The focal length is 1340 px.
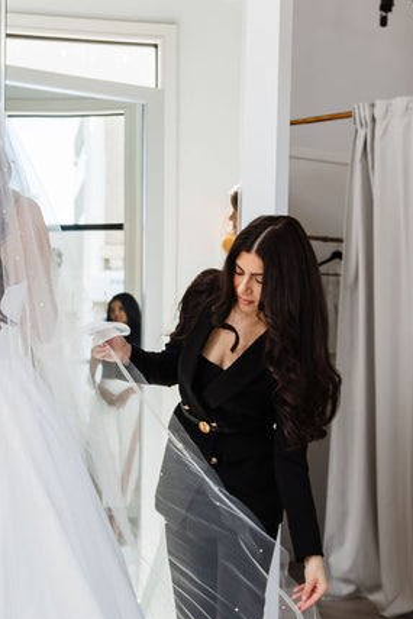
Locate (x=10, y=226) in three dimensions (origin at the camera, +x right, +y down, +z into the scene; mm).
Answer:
(-363, -152, 2516)

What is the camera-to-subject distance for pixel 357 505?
631cm

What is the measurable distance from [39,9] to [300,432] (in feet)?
5.14

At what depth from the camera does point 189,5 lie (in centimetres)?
376

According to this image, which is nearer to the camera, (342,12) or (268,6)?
(268,6)

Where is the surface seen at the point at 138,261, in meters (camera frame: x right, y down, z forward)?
(-0.19, -0.13, 3.71)

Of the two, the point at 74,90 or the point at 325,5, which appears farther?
the point at 325,5

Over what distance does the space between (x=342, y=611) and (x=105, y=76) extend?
3.20 metres

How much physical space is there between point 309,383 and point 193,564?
483mm

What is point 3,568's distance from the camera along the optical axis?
225cm

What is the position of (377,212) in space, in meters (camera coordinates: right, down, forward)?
(0.79, -0.44, 6.37)

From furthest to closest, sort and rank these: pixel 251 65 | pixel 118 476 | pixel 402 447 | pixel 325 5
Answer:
pixel 325 5 > pixel 402 447 > pixel 251 65 > pixel 118 476

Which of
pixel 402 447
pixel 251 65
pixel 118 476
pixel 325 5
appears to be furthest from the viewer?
pixel 325 5

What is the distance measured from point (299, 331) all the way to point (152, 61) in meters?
1.09

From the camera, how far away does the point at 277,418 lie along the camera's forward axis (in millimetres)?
3157

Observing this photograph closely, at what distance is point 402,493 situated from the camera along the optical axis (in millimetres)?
6142

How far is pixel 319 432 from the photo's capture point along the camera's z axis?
3.14 m

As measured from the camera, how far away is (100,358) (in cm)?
309

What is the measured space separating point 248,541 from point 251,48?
4.70ft

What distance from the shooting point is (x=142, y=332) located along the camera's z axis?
3.70 m

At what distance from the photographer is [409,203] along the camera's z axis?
624 centimetres

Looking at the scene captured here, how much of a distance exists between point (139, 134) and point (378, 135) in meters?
2.90

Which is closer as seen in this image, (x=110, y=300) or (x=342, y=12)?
(x=110, y=300)
